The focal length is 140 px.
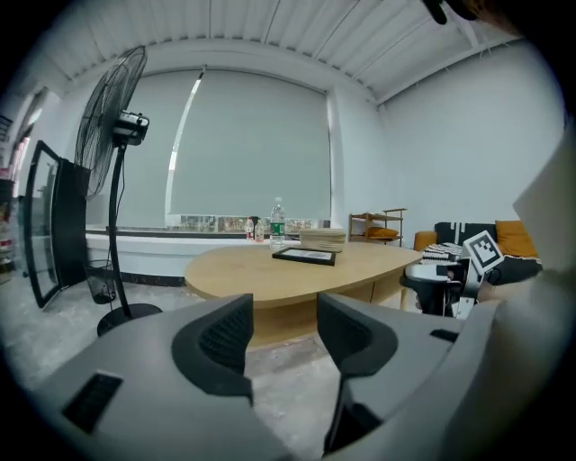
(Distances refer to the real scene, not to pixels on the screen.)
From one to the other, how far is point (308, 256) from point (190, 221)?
1.384 metres

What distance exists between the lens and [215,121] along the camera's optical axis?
3.918 feet

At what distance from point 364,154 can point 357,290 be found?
2.024 m

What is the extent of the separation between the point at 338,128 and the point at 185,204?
2069 millimetres

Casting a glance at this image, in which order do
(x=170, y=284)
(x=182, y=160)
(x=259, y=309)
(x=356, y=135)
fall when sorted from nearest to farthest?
1. (x=259, y=309)
2. (x=170, y=284)
3. (x=182, y=160)
4. (x=356, y=135)

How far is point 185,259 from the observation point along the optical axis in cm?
101.4

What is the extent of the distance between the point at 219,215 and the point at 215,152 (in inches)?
26.33

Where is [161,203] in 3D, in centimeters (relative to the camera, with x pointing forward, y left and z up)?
(106.9, 127.3, 22.5)

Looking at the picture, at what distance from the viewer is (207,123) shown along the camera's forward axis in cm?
116.6

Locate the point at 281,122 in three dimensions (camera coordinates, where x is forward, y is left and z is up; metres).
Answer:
(1.465, 0.094, 1.305)

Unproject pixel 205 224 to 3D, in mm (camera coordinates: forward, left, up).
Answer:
(1325, 883, 19)

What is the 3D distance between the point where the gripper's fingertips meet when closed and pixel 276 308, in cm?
15.3

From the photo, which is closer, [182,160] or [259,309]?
[259,309]

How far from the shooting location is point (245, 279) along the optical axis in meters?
0.282

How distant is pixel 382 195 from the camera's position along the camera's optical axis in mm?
1831

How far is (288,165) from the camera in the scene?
1524 mm

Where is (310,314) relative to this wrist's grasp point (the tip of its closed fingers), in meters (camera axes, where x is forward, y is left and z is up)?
(0.142, -0.036, -0.129)

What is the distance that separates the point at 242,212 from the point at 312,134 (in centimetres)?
138.5

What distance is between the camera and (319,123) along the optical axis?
1.667m

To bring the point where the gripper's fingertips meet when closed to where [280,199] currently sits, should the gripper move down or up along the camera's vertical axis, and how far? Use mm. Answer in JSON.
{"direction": "up", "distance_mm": 176}

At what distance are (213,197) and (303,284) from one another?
51.99 inches

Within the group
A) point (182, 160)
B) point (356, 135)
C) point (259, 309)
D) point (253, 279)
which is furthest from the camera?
point (356, 135)

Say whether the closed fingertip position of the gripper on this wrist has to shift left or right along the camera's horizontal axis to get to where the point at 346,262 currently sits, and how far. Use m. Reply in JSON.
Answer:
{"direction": "right", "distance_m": 0.185}

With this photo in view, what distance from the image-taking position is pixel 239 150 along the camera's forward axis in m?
1.319

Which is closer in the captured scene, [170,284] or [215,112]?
[170,284]

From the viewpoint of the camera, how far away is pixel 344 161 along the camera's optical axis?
60.40 inches

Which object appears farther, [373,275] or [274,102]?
[274,102]
